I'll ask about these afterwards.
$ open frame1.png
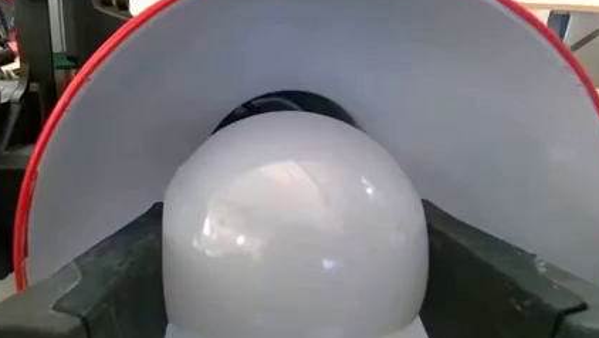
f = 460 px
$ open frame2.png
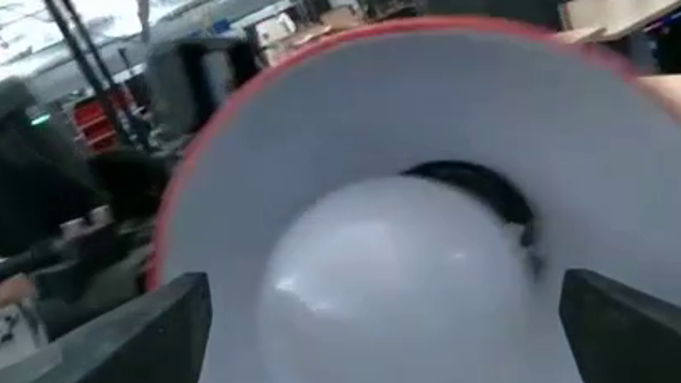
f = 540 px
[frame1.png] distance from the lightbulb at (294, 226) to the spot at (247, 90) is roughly 1.4 inches
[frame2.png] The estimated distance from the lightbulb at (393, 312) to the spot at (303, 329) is 0.8 inches.
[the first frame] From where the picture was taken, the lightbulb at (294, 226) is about 3.1 inches away.
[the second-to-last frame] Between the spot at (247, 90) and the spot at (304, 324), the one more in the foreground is the spot at (304, 324).
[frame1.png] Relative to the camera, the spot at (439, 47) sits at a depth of 3.8 inches.
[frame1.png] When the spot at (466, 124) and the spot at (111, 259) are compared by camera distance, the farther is the spot at (466, 124).
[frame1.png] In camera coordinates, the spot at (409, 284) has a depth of 3.4 inches.
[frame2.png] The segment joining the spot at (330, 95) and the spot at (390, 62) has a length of 0.6 inches.
